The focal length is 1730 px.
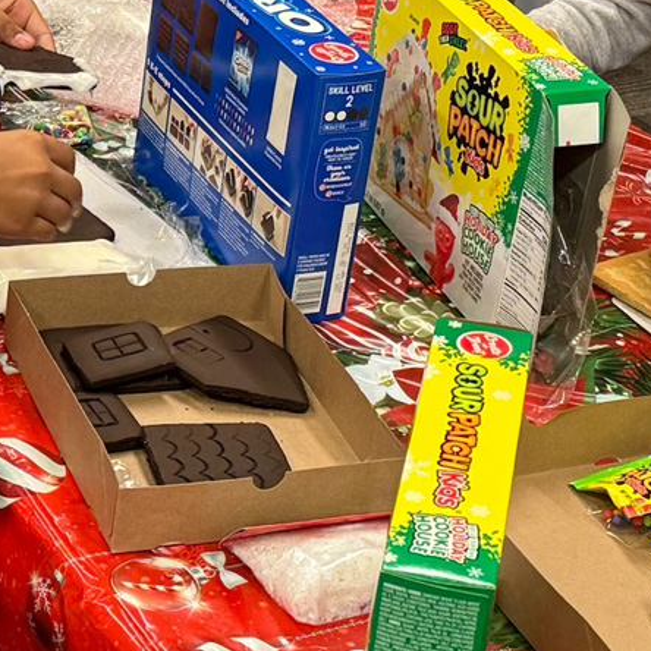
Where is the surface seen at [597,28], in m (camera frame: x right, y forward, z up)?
(0.35, 2.20, 0.38)

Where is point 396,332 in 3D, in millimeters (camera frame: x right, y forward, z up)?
(62, 1529, -5)

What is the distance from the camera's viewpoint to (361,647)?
1.19 meters

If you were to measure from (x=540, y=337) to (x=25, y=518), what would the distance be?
1.54 ft

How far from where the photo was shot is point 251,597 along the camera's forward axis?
1.21 m

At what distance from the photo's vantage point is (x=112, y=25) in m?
1.90

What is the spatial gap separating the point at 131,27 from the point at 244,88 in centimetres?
47

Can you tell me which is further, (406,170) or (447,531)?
(406,170)

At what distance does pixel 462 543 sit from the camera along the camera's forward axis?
931 mm

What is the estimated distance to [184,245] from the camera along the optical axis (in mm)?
1580

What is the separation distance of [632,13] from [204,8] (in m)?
0.87

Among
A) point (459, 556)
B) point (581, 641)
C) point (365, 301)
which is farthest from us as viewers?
point (365, 301)

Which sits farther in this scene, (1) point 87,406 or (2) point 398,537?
(1) point 87,406

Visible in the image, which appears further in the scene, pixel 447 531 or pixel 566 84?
pixel 566 84

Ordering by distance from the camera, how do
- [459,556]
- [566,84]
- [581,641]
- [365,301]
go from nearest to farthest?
[459,556] → [581,641] → [566,84] → [365,301]

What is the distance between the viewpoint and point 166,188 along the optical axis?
5.39 ft

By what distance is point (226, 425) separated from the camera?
51.8 inches

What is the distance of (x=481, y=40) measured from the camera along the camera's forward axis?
1400 millimetres

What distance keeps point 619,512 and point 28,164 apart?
1.86ft

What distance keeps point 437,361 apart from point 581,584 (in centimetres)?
28

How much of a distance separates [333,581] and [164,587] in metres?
0.12

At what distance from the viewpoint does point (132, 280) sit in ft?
4.58

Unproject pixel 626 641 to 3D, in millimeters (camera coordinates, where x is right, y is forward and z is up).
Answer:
(205, 1205, -213)
